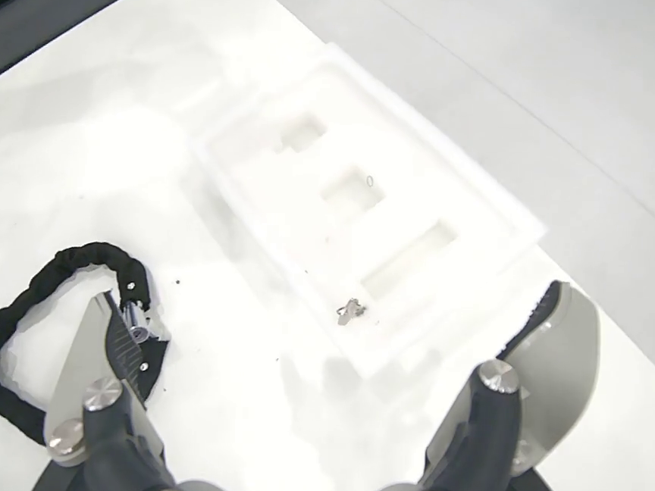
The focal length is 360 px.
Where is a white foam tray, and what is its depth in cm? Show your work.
Location: (366, 206)
Edge pixels: (277, 263), (444, 135)
Span in pixels = √((444 − 277)² + (263 − 135)²) = 210 px
Actual span ≈ 20.2 cm
Depth = focal length × actual span / span in pixels = 360 × 20.2 / 210 = 34.6 cm
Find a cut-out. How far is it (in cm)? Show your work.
Location: (386, 278)
Edge pixels: (369, 292), (448, 227)
Span in pixels = √((448 − 369)² + (292 − 227)²) = 102 px
Actual span ≈ 9.5 cm
Depth = focal length × actual span / span in pixels = 360 × 9.5 / 102 = 33.5 cm
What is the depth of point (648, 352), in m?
0.826
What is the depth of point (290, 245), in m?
0.339
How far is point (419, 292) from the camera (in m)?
0.311
